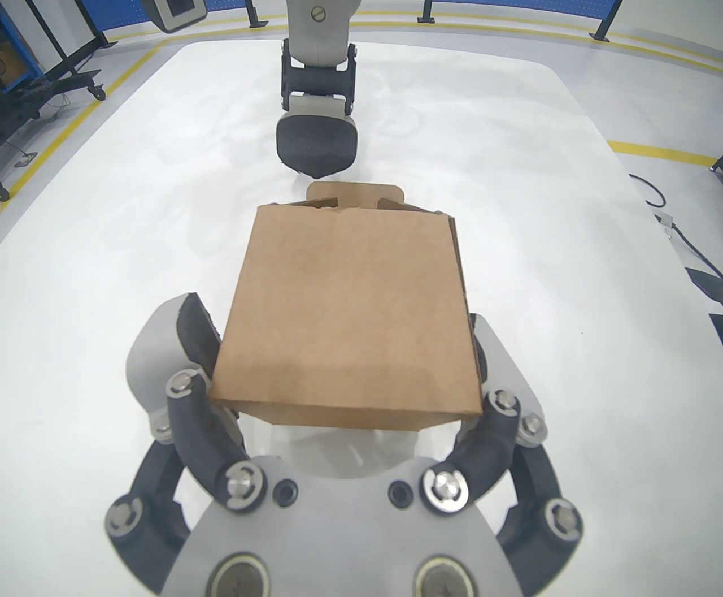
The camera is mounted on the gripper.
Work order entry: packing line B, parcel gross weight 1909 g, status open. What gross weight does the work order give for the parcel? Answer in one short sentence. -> The parcel's gross weight is 1909 g.
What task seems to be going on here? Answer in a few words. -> Robot handling a cardboard box
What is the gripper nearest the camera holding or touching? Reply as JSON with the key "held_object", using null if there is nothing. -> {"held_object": "cardboard box"}
If I'm looking through this camera, how far away is the brown carton at (349,282) (mm)? Reply in plain English. -> Around 96 mm.
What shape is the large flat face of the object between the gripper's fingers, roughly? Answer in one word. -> Square
Estimate how far from the lens the spot at pixel (232,50) is. I need it in mm. Reply in plain English. -> The camera is 395 mm from the spot at pixel (232,50).
